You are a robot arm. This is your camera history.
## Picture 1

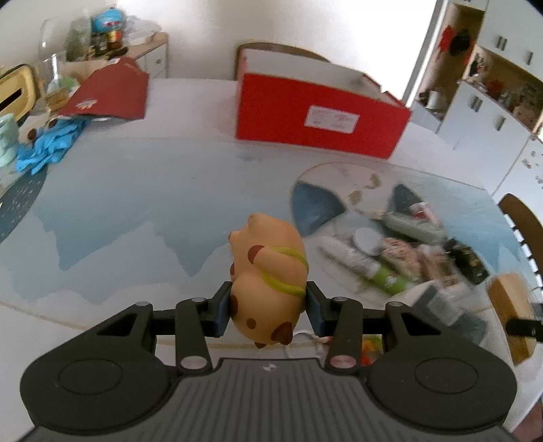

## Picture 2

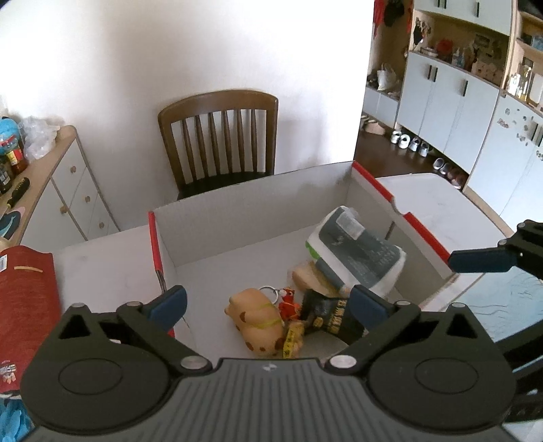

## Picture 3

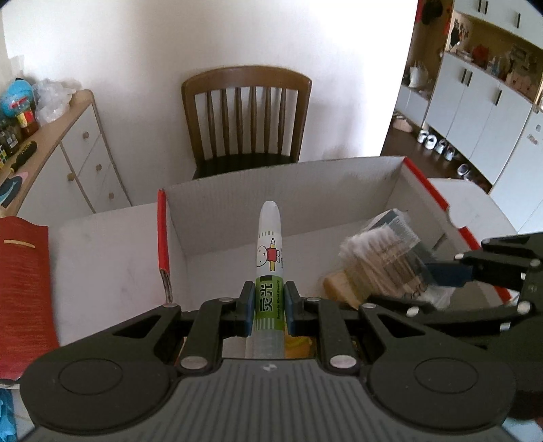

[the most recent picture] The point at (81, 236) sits 30.2 cm from the camera.
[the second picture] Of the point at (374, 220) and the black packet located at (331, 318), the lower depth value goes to the black packet located at (331, 318).
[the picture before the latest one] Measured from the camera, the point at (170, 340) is 7.1 cm away.
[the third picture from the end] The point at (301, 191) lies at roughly 31.8 cm from the camera.
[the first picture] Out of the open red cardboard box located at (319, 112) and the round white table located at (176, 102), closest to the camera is the open red cardboard box.
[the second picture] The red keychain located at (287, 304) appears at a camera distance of 27.3 cm.
